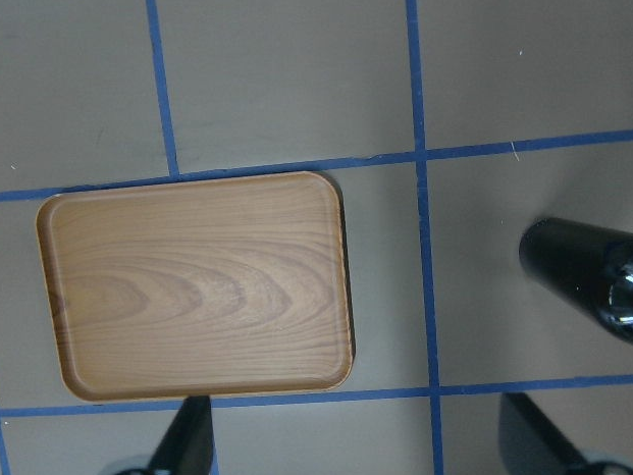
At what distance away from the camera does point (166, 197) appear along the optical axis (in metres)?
0.47

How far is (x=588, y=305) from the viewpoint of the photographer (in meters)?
0.32

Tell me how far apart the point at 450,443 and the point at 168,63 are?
1.576 feet

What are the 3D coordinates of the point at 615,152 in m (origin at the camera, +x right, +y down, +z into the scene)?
(0.280, -0.080, 0.439)

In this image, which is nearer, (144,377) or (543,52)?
(543,52)

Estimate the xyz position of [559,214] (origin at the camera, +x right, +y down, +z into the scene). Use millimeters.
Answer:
(233, -22, 453)

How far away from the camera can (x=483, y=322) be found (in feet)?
1.55

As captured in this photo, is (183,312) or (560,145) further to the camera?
(183,312)

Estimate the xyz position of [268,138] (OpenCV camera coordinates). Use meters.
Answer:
(-0.047, -0.097, 0.460)

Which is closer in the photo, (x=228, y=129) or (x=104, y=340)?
(x=228, y=129)

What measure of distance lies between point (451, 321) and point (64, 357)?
0.41 m

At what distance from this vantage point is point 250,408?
19.91 inches

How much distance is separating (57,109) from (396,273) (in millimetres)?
377

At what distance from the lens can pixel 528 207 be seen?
0.45 m

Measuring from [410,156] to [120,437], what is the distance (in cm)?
43.5

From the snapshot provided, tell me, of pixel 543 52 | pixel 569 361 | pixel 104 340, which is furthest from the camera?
pixel 104 340

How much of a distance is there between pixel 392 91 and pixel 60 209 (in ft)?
1.17

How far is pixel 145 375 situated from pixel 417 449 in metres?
0.30

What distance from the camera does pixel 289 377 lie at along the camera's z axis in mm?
495

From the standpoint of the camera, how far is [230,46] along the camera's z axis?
1.473 ft

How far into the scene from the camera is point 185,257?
484 millimetres

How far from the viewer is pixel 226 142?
0.46 metres

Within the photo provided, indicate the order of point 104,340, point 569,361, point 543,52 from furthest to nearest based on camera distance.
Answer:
point 104,340, point 569,361, point 543,52
